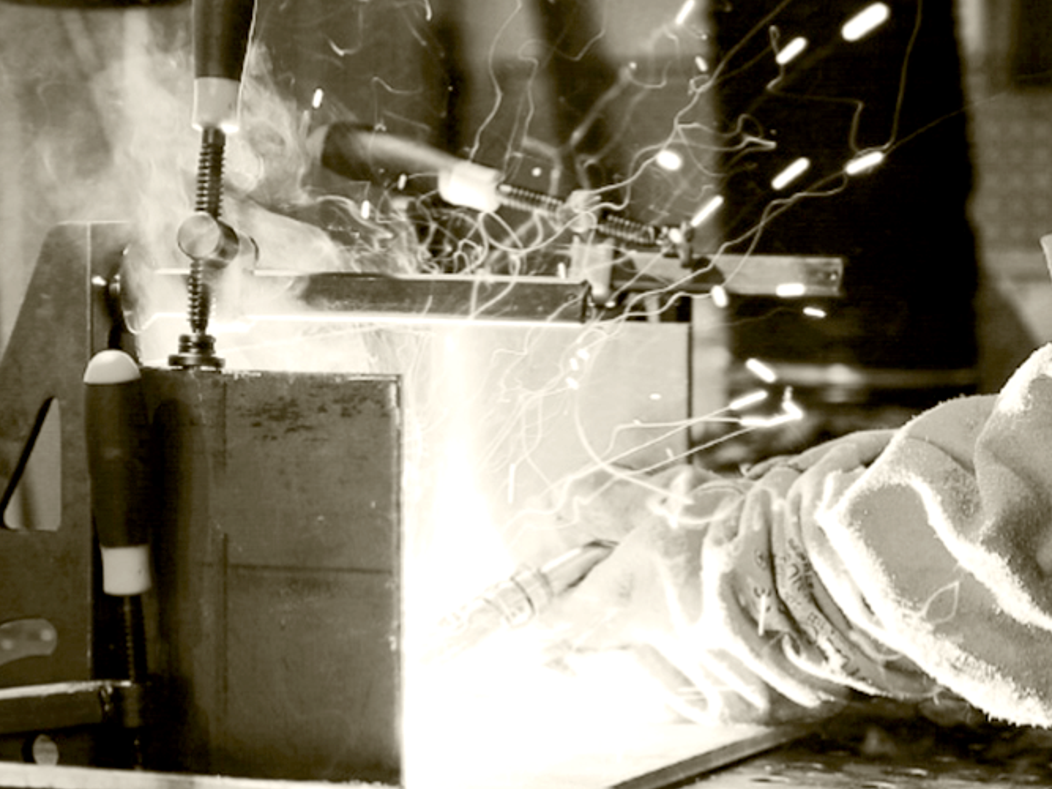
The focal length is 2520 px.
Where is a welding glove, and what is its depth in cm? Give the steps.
Location: (735, 597)
Edges: (571, 590), (931, 685)
Size in the image = √((931 - 571)² + (685 - 590)²) = 372 px
True size ≈ 22.0 cm
Distance = focal length · true size / size in the image = 2520 · 22.0 / 372 = 149.0 cm
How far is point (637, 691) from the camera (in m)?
1.569
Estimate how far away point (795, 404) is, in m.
1.937
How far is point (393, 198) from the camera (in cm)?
181.0
